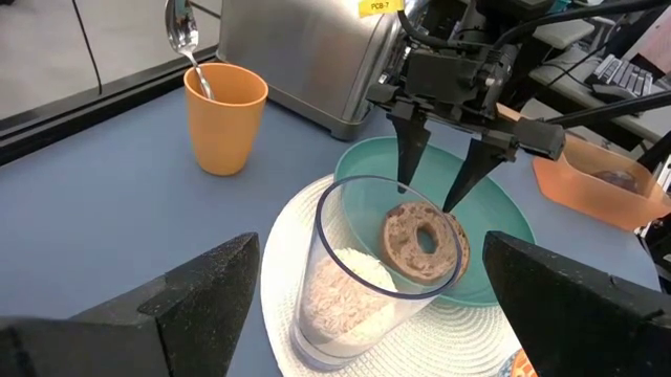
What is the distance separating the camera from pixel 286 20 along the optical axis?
0.430 m

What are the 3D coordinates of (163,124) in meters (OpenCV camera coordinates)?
(-0.217, -0.084, 0.419)

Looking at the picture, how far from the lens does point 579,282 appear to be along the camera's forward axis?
0.069 metres

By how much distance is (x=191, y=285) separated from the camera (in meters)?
0.070

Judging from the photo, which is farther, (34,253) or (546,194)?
(546,194)

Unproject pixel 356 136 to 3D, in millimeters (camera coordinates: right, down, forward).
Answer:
(28, -83, 511)

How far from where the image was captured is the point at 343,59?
433mm

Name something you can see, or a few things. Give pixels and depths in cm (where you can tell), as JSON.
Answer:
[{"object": "orange cup", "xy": [223, 115], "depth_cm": 32.2}, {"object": "milk glass", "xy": [356, 273]}, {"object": "silver spoon", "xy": [185, 30], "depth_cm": 31.3}]

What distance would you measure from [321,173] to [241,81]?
0.147m

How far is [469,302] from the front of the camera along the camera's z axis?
12.49 inches

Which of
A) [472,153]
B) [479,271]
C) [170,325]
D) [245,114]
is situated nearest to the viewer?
[170,325]

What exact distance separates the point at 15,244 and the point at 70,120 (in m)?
0.152

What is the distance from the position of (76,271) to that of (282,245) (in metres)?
0.170

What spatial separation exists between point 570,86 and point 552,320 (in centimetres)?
97.2

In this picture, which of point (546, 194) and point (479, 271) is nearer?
point (479, 271)

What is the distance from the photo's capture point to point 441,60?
251 millimetres

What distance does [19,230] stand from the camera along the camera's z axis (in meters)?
0.280

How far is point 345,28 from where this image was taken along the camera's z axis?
16.22 inches
